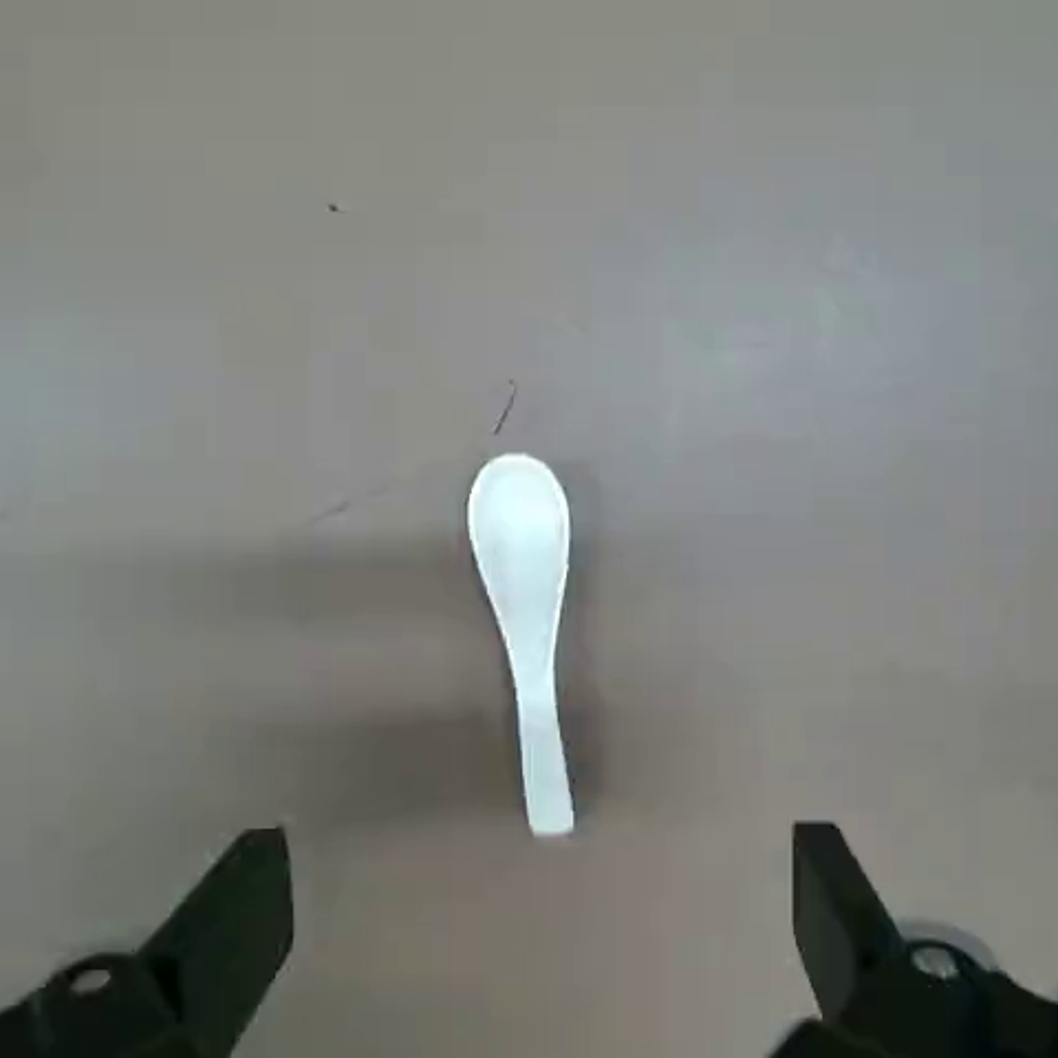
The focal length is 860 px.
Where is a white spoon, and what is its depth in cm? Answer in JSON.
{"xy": [516, 512], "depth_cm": 29.9}
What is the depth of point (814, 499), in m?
0.312
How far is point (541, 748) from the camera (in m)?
0.312
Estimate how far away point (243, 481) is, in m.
0.313
